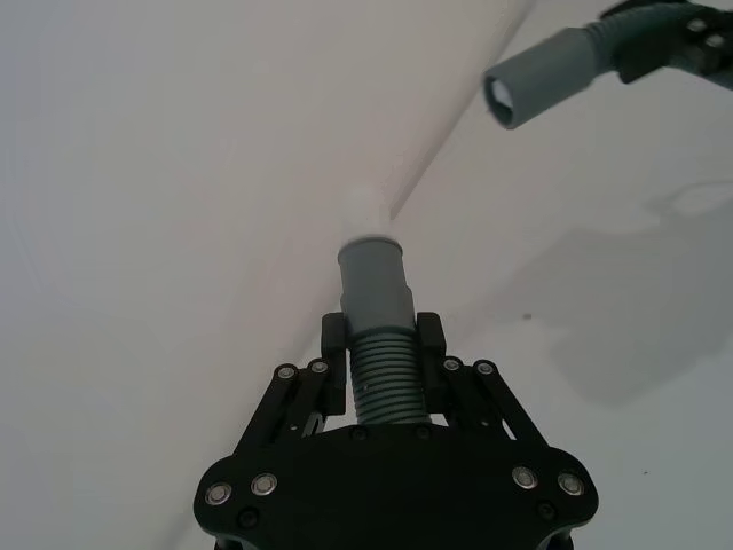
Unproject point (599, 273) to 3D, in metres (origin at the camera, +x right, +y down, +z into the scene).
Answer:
(0.149, -0.002, 0.286)

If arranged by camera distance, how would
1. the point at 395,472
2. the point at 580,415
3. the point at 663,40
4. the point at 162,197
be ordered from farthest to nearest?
1. the point at 162,197
2. the point at 580,415
3. the point at 663,40
4. the point at 395,472

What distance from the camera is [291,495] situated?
0.322ft

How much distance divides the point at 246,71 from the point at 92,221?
0.164 meters

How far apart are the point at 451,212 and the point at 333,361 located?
274mm

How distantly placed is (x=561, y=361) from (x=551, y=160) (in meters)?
0.206

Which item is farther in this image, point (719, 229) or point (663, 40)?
point (719, 229)

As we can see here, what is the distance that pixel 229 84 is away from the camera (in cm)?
34.1

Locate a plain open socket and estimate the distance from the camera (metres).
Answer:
[504, 99], 0.174 metres

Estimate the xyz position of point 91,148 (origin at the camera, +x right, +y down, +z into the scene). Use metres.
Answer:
(-0.171, -0.080, 0.278)

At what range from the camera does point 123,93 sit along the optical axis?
29.4 centimetres

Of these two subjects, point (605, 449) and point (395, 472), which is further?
point (605, 449)

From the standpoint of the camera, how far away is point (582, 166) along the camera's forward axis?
36.6cm

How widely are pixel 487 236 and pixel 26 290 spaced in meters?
0.314

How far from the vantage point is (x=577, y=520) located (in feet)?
0.293

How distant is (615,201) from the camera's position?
0.324 meters

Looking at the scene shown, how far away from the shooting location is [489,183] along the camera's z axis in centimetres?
40.3

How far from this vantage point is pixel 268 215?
0.375 meters
